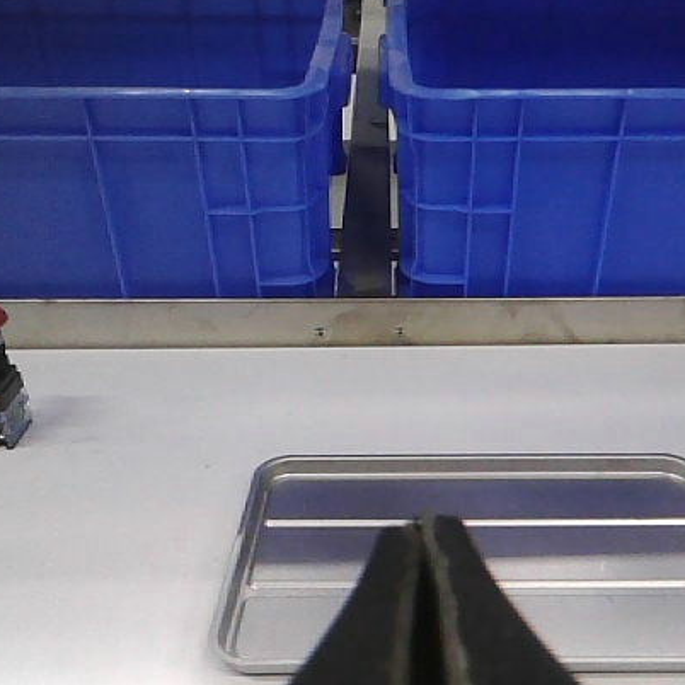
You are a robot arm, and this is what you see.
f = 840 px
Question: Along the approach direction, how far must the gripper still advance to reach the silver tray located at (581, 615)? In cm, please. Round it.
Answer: ~20 centimetres

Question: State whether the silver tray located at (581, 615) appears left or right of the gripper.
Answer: Right

